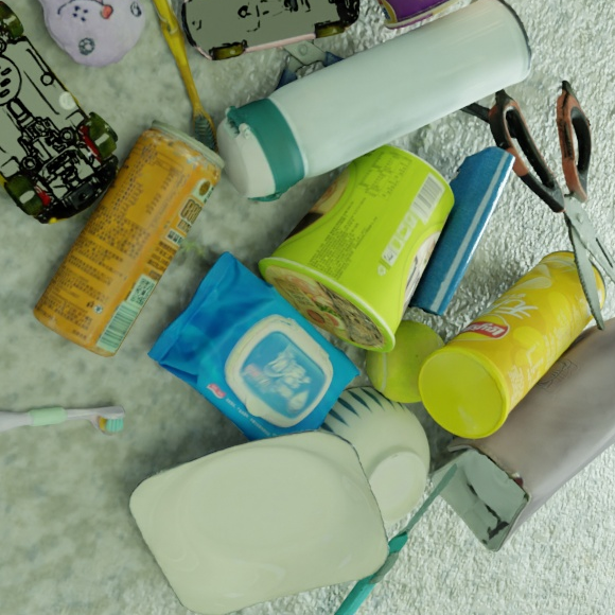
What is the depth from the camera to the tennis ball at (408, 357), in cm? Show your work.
Edges: (418, 322), (387, 398)
True size across the view ~ 6.5 cm
Size in the image = sqrt((418 - 387)**2 + (398 - 322)**2) = 82 px
Focal length ~ 970 px
Depth = focal length * true size / size in the image = 970 * 6.5 / 82 = 76.9 cm
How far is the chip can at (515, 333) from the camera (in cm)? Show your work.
Edges: (432, 418), (582, 288)
True size across the view ~ 15.8 cm
Size in the image = sqrt((582 - 432)**2 + (418 - 288)**2) = 198 px
Depth = focal length * true size / size in the image = 970 * 15.8 / 198 = 77.4 cm
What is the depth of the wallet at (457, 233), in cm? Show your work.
Edges: (496, 146), (422, 310)
True size across the view ~ 13.9 cm
Size in the image = sqrt((496 - 422)**2 + (310 - 146)**2) = 180 px
Depth = focal length * true size / size in the image = 970 * 13.9 / 180 = 74.9 cm
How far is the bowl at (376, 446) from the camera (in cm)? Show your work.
Edges: (343, 391), (416, 506)
True size across the view ~ 10.8 cm
Size in the image = sqrt((416 - 343)**2 + (506 - 391)**2) = 136 px
Depth = focal length * true size / size in the image = 970 * 10.8 / 136 = 77.0 cm
